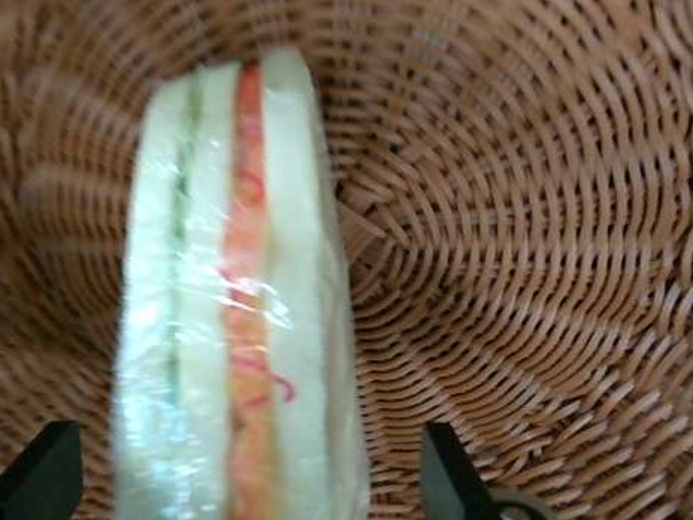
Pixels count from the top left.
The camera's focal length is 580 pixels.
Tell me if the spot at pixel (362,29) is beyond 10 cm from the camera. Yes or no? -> yes
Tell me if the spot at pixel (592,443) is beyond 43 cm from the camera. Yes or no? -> no
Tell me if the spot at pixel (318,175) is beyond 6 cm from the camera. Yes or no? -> yes
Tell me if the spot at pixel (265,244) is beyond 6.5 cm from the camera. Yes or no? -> yes
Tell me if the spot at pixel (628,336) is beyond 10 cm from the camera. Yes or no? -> yes
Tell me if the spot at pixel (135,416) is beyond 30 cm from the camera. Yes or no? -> no
